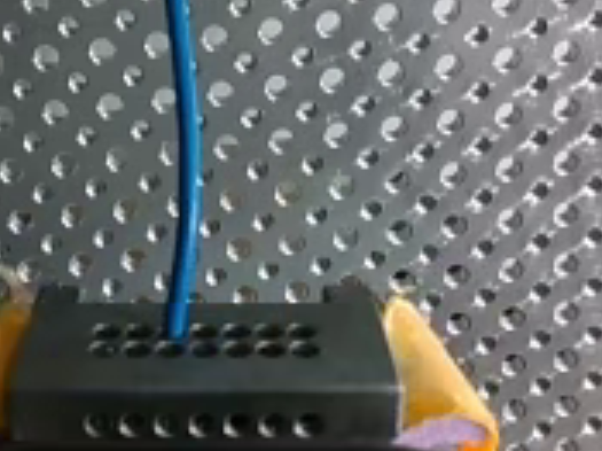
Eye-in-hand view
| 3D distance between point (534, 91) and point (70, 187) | 17.0 cm |
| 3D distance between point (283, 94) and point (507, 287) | 11.4 cm |
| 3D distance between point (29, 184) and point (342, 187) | 11.6 cm |
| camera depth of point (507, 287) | 40.4 cm |
